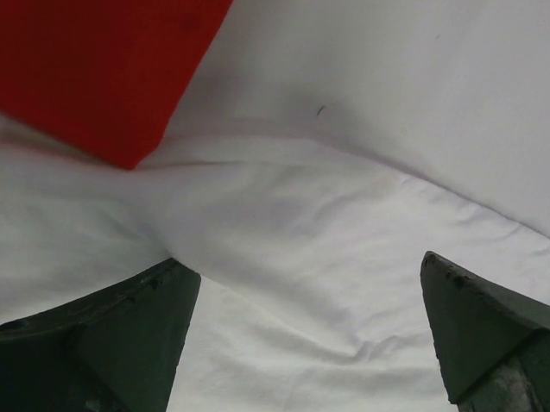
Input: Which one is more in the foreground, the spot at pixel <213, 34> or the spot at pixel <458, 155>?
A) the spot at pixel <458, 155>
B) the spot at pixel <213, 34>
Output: B
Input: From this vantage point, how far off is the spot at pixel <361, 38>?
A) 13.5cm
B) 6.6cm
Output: A
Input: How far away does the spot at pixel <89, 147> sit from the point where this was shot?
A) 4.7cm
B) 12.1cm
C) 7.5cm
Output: B
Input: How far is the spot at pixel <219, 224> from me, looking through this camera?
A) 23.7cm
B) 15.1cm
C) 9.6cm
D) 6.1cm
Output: B
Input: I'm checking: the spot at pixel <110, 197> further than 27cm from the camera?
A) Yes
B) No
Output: B
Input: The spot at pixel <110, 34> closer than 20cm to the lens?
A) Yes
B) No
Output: A
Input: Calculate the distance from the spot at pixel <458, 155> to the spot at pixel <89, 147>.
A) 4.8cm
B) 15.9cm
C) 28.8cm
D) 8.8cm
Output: B
